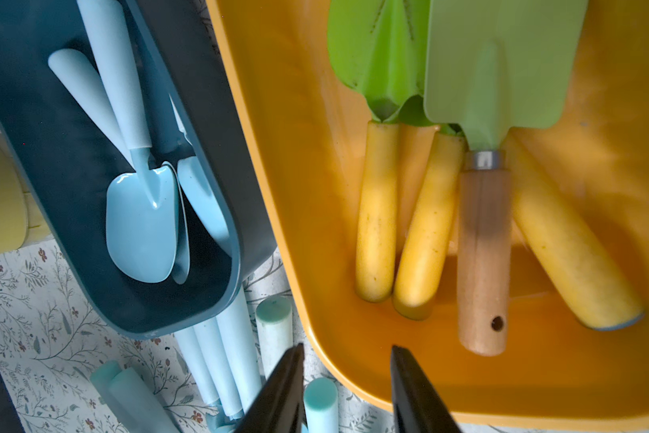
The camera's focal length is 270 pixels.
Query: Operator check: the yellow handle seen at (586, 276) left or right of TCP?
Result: right
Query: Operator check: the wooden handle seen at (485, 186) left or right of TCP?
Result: right
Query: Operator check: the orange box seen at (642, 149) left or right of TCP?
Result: right
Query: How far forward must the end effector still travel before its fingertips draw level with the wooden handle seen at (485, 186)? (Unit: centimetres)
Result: 5 cm
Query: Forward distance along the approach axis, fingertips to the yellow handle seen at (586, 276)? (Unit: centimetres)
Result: 3 cm
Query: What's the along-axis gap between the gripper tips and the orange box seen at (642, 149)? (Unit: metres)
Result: 0.05 m
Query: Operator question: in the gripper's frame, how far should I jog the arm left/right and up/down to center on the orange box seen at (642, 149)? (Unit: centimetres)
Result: 12 cm to the right, 6 cm up
